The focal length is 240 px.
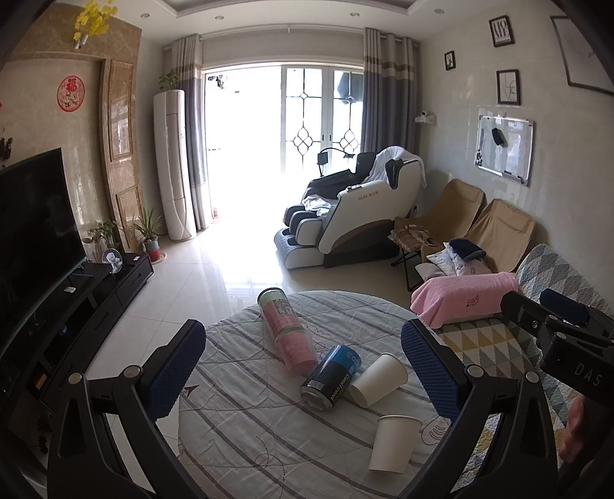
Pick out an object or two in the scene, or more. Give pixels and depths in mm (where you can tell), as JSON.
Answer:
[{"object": "round striped table", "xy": [246, 422], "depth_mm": 304}, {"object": "TV stand", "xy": [77, 307]}]

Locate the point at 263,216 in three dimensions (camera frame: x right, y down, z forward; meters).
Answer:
(-0.517, -0.498, 3.178)

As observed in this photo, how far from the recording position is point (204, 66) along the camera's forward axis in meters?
2.00

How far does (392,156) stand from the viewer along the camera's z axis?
202.5 centimetres

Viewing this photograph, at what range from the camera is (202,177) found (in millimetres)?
2601

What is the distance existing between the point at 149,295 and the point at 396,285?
204.7 centimetres

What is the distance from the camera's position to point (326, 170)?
233.9cm

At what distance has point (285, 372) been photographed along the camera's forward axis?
40.4cm

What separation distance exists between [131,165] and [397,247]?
274.9 centimetres

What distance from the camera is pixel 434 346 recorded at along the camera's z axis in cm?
7.9

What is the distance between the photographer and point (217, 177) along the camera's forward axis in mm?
2922

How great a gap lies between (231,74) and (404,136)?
230.7 cm

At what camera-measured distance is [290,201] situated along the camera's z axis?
2998 mm

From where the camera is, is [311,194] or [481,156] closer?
[481,156]

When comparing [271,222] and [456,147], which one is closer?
[456,147]

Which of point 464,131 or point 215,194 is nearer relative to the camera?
point 464,131

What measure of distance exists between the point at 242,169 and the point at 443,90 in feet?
8.54

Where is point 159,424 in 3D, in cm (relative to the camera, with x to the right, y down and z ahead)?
(-69.0, 83.1, 75.5)
